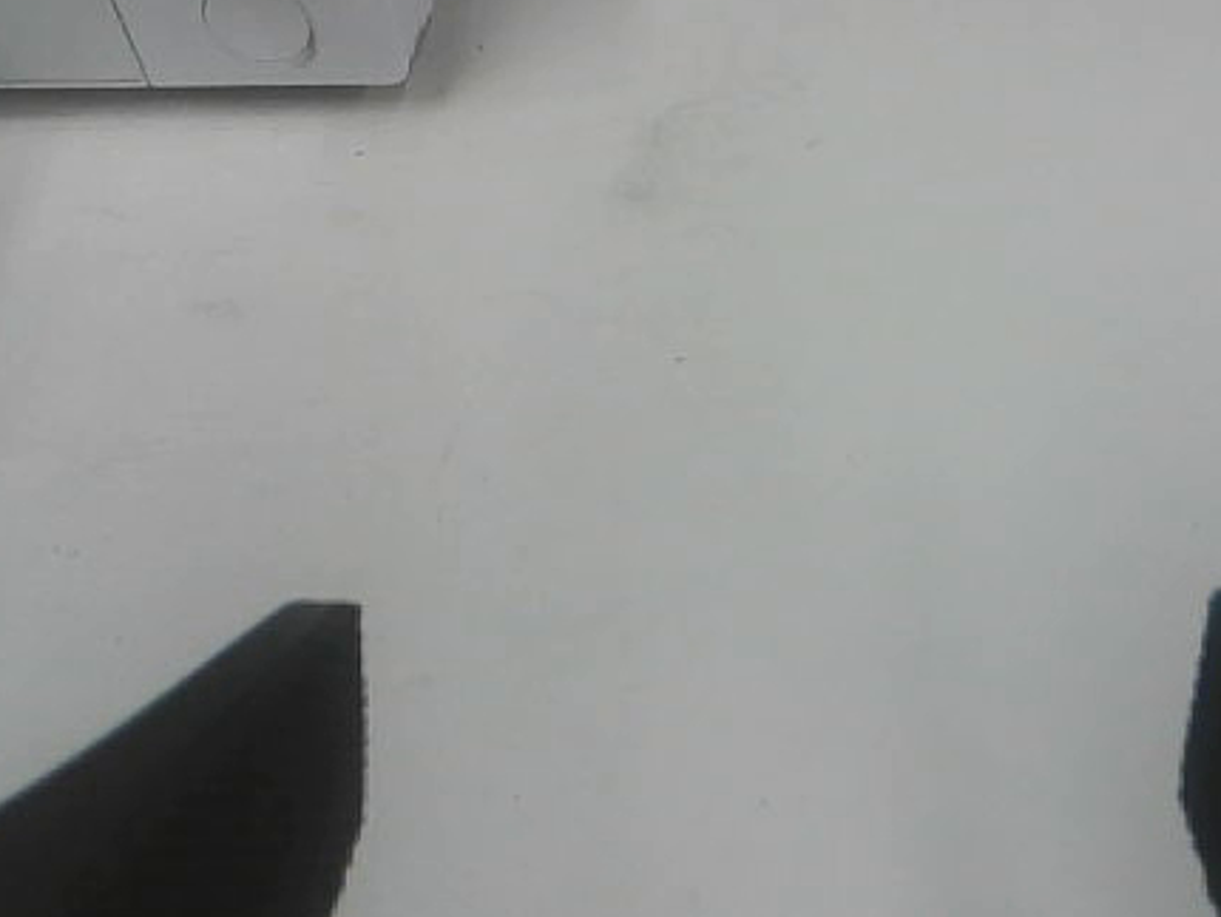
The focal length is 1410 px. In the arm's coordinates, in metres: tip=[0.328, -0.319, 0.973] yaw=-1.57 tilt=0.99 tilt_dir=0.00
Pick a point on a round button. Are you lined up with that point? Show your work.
Round button: pixel (256, 18)
Where the gripper would land if lowered vertically: below the image
Error right in the image ≈ -0.172 m
Error up in the image ≈ 0.335 m
Image right, in the arm's axes = (cos(yaw), sin(yaw)) = (cos(-1.57), sin(-1.57)) = (0.001, -1.000)
Image up, in the arm's axes = (-sin(yaw), cos(yaw)) = (1.000, 0.001)
Move = error right × image right + error up × image up = -0.172 × (0.001, -1.000) + 0.335 × (1.000, 0.001) = (0.335, 0.172) m
Goal = tip + move = (0.328, -0.319) + (0.335, 0.172) = (0.663, -0.147) m
Distance to move = √(0.335² + 0.172²) = 0.377 m
Lined up (within 0.02 m)? 0.377 ≥ 0.02, so no
